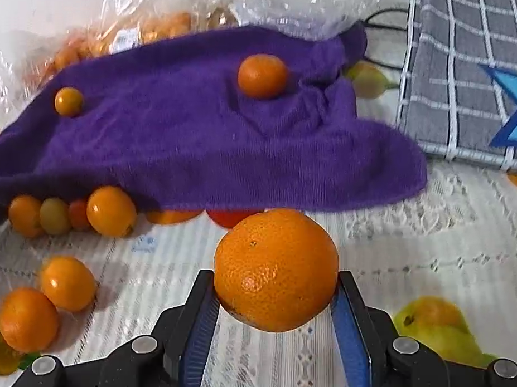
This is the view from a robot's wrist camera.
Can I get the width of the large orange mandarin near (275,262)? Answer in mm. It measures about 38 millimeters.
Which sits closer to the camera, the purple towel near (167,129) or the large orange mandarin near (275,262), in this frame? Should be the large orange mandarin.
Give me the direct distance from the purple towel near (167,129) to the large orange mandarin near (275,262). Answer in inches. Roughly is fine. I'd say 8 inches.
